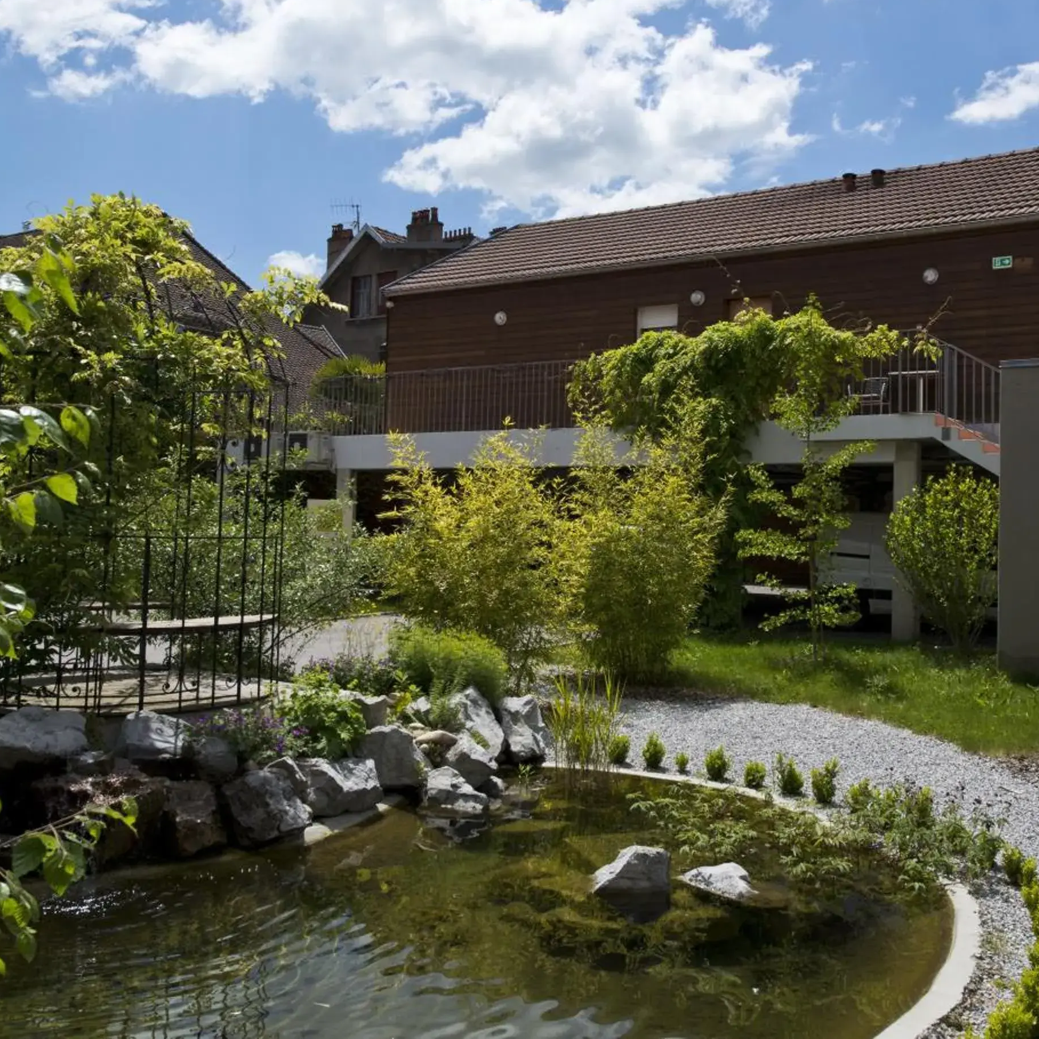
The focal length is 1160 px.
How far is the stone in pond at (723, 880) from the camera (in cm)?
567.6
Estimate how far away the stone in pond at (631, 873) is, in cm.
558.6
